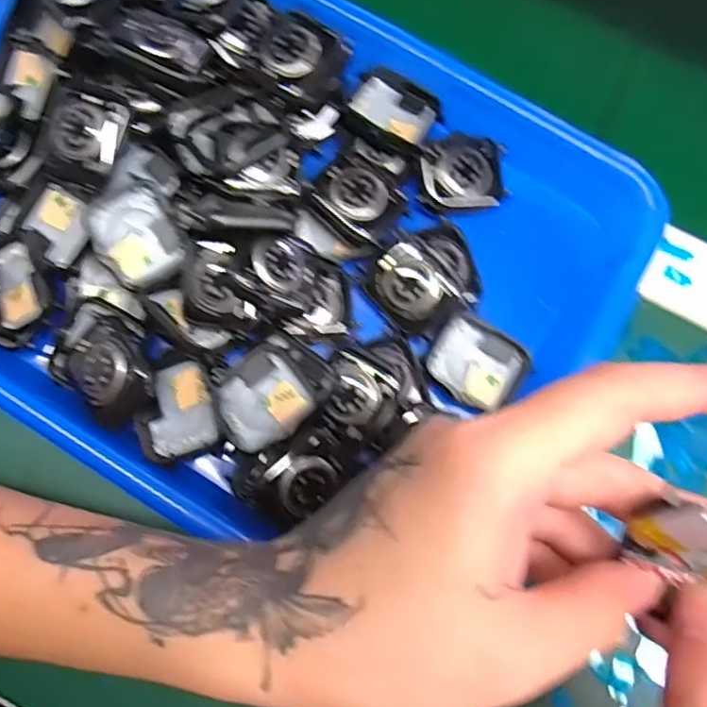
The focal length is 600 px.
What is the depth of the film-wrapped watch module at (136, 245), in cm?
27.0
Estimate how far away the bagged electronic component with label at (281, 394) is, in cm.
26.8
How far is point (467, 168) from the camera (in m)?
0.29
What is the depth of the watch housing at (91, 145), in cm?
27.2
